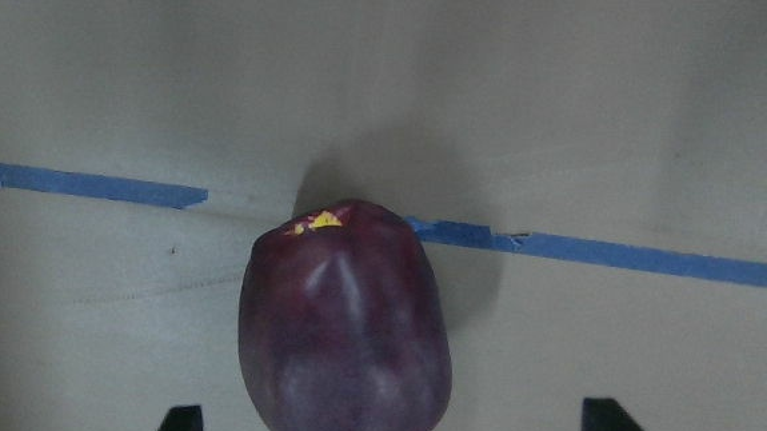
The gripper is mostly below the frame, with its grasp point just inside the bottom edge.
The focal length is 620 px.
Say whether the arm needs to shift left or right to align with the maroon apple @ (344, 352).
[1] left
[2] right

[1] left

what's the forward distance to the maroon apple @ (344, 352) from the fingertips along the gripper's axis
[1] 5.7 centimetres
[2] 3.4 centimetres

[2] 3.4 centimetres

